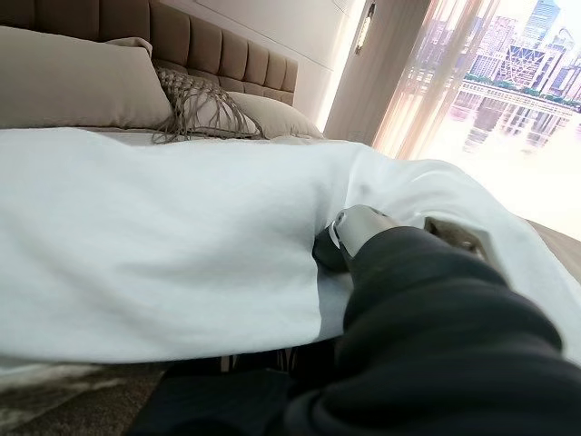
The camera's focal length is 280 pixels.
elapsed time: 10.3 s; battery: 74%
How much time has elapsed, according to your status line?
10.3 seconds
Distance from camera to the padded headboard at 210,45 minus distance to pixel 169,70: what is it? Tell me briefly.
That's about 198 mm.
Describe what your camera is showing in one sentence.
A black-sleeved gripper is at a white sheet or cover on a bed with pillows and a brown headboard, beside a bright window with a view of city buildings.
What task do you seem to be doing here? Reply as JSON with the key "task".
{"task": "handling the white bedding to make the bed"}
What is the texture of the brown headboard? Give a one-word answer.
Padded
